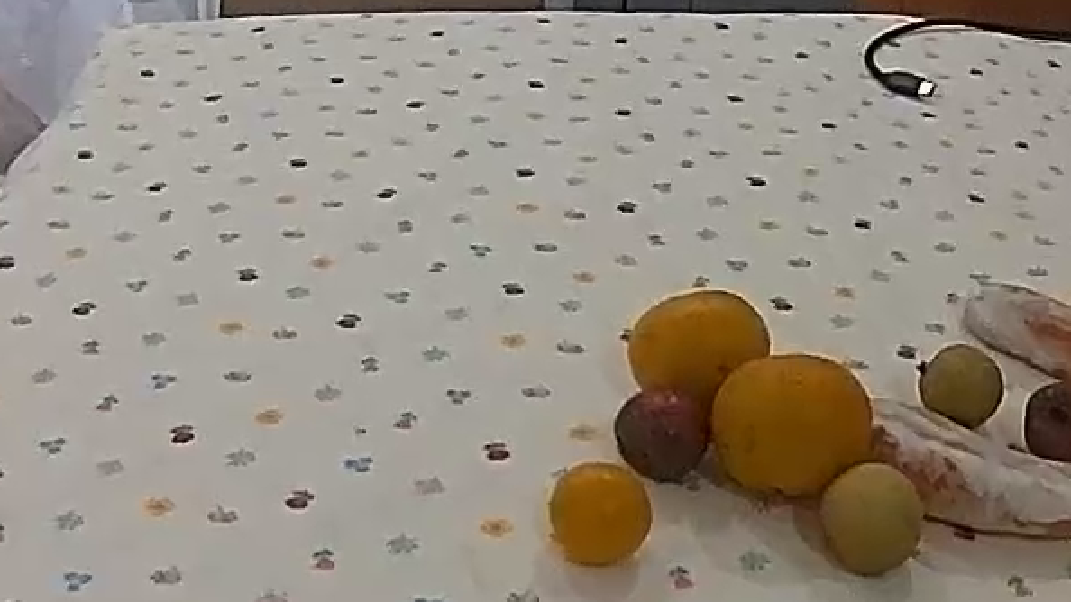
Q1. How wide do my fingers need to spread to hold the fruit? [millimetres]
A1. 41 mm

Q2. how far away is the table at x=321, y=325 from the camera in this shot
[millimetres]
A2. 399 mm

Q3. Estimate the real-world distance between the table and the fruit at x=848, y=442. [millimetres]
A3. 167 mm

